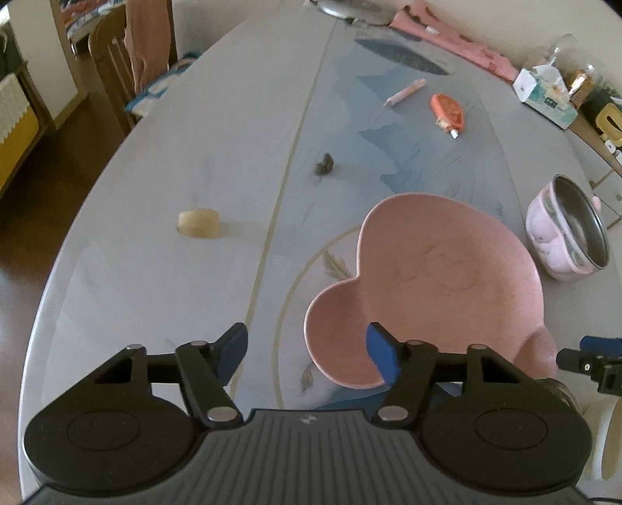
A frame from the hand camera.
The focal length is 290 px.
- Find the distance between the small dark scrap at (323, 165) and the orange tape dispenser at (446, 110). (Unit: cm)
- I'd say 22.8 centimeters.
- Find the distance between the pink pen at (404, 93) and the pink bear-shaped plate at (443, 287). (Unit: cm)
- I'd say 28.1 centimeters.
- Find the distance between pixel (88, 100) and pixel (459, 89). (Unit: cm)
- I'd say 212.8 centimeters.
